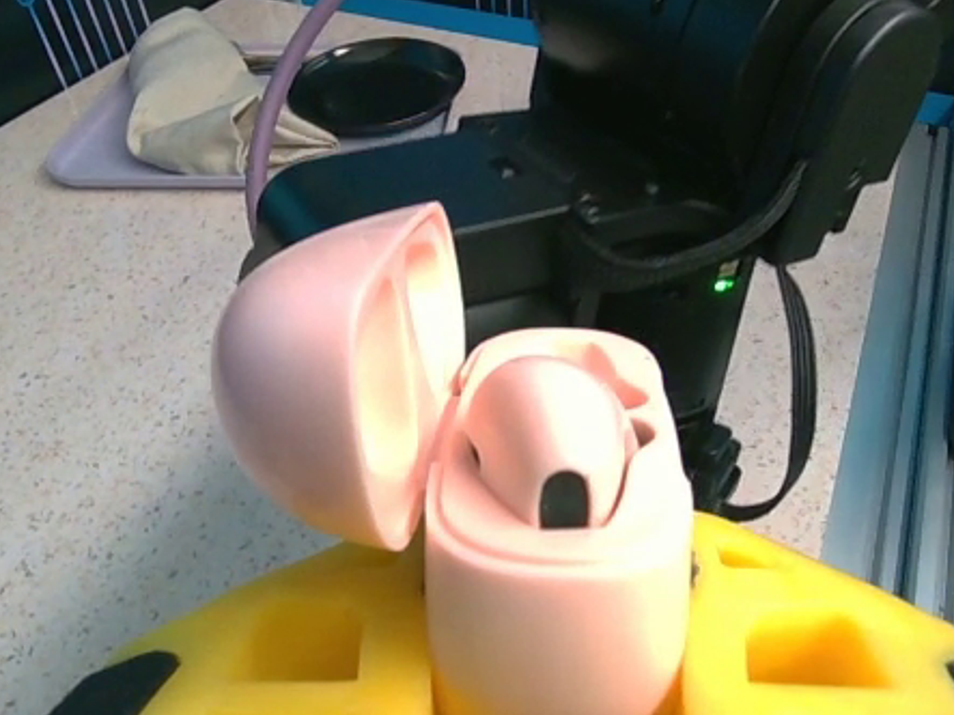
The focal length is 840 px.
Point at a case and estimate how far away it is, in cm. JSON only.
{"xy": [558, 606], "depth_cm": 5.4}
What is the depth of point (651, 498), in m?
0.06
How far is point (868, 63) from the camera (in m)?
0.15
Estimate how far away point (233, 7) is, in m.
0.88
